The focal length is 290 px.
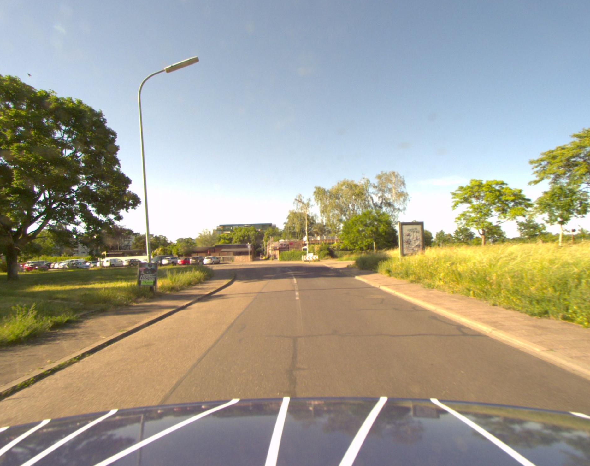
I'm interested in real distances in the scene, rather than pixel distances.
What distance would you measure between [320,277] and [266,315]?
33.3ft

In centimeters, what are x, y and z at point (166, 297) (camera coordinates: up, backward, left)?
(-254, -1105, 510)

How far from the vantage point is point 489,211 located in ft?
137

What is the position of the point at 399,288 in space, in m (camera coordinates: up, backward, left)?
(-2.27, -11.51, -4.17)

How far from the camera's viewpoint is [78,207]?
19.1 meters

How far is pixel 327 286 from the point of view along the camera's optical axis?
13193mm

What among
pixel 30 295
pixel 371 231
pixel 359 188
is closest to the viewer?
pixel 30 295

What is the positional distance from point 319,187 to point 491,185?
2324 cm

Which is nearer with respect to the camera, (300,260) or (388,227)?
(388,227)

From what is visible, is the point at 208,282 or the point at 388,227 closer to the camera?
the point at 208,282

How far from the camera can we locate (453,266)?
12191mm

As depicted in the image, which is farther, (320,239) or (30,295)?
(320,239)

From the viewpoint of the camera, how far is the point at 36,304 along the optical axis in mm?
9375

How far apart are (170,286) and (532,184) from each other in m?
35.7

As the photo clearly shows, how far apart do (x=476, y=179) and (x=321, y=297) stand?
133 feet

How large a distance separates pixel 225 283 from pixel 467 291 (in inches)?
464

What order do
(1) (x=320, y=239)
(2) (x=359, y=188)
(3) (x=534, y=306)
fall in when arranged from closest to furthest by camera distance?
(3) (x=534, y=306) < (2) (x=359, y=188) < (1) (x=320, y=239)

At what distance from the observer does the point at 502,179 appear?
137ft

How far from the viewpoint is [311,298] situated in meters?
9.97

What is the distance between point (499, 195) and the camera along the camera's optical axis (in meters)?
38.8

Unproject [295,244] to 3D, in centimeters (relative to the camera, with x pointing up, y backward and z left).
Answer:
(-245, -5498, -7)

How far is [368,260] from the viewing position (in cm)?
2281

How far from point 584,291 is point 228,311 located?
795 cm
